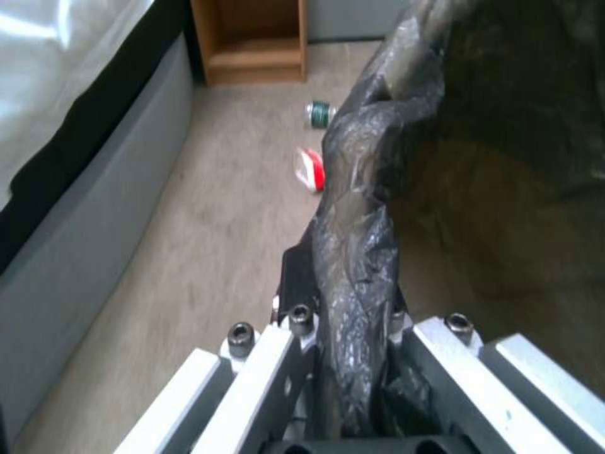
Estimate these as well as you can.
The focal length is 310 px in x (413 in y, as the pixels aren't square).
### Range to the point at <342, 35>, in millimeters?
1473

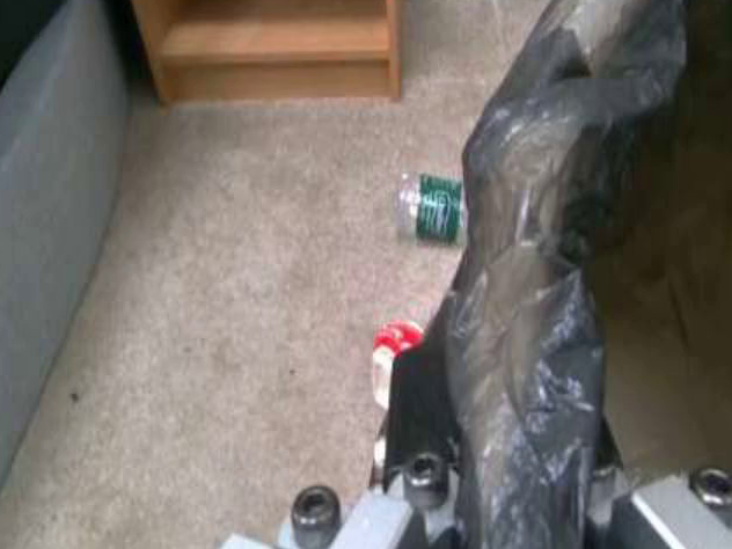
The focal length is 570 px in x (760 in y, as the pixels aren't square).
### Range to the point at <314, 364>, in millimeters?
702

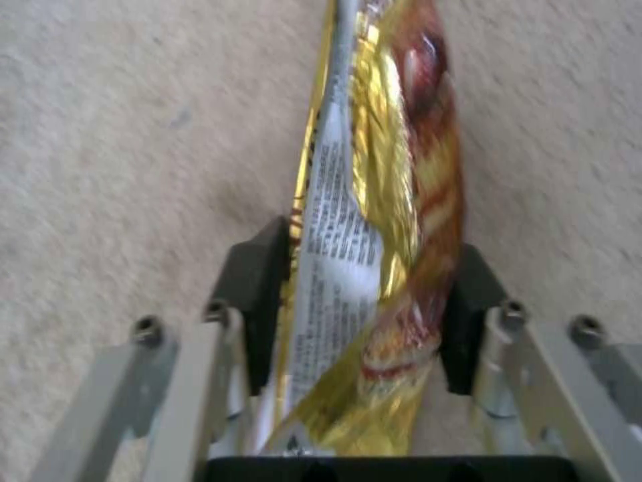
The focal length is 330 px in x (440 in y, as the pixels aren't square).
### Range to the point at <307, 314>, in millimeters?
117

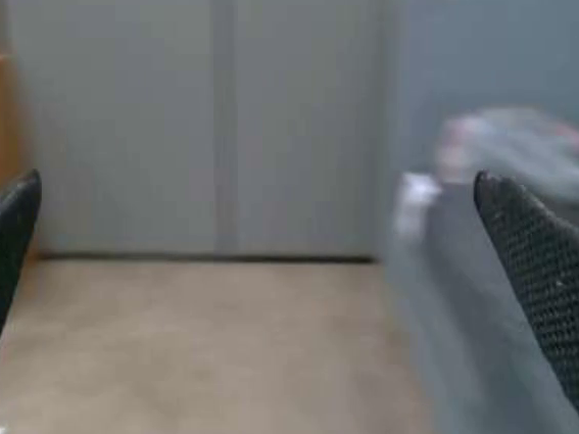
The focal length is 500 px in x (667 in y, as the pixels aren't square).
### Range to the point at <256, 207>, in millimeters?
1370

